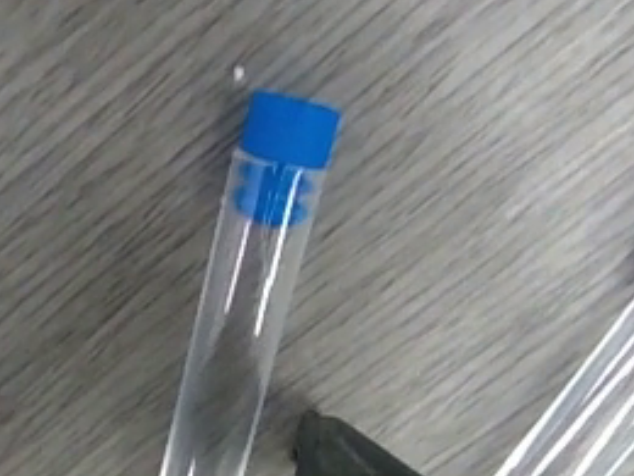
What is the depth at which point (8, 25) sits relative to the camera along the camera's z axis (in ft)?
0.436

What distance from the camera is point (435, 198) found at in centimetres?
14.8

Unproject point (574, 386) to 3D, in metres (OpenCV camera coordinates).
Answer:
(0.039, 0.023, 0.157)

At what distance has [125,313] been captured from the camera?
14.4cm

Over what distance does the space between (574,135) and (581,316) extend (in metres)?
0.028

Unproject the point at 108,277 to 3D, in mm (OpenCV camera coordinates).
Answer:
(-32, 6, 143)

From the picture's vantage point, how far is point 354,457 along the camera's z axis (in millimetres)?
123

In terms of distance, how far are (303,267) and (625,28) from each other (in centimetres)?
5.6

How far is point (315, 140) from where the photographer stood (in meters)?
0.133

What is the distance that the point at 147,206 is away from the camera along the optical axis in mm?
141

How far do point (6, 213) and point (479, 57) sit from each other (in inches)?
2.83

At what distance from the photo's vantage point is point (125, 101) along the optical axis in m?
0.138

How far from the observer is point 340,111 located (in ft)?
0.469

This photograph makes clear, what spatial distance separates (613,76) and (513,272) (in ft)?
0.101

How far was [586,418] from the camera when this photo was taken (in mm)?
158

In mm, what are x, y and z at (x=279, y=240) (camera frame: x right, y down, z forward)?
(-6, 0, 140)

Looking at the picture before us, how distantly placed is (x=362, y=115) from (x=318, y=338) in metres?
0.034
